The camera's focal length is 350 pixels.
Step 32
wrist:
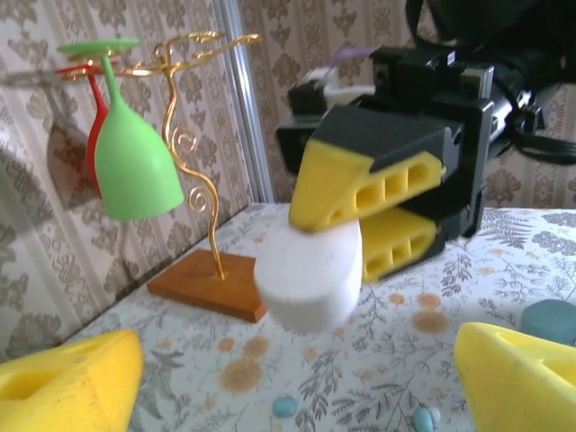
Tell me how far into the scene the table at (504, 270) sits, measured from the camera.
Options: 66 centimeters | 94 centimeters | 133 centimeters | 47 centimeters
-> 47 centimeters
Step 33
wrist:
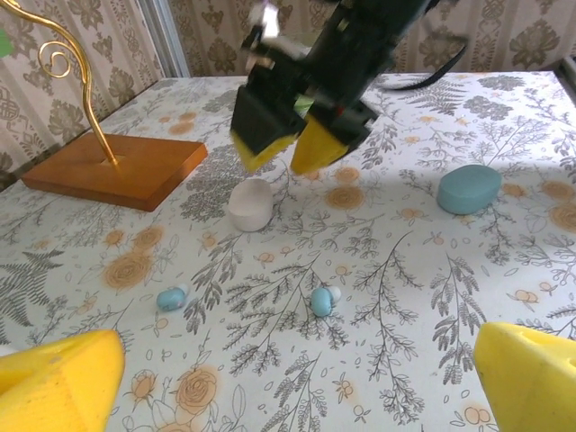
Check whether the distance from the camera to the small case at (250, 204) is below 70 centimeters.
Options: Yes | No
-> Yes
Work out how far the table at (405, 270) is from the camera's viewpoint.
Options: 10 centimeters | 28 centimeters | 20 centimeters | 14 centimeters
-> 28 centimeters
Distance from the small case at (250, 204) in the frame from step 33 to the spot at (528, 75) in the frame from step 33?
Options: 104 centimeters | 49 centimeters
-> 49 centimeters
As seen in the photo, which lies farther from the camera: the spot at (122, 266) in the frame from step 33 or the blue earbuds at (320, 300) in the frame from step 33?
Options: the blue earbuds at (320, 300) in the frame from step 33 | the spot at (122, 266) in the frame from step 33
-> the spot at (122, 266) in the frame from step 33
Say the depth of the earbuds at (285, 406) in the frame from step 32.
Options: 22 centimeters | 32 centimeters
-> 32 centimeters
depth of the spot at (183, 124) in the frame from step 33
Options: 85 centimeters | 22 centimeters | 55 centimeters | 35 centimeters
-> 55 centimeters
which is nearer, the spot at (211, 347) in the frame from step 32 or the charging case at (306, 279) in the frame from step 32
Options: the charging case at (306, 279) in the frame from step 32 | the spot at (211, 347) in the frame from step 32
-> the charging case at (306, 279) in the frame from step 32
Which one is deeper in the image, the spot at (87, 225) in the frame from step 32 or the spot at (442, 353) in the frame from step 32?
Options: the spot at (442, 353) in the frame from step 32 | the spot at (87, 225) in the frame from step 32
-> the spot at (87, 225) in the frame from step 32
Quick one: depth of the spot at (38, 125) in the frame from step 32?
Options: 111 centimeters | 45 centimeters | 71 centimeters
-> 45 centimeters
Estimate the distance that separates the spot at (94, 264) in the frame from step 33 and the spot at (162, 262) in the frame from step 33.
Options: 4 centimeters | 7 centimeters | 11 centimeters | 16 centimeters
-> 7 centimeters
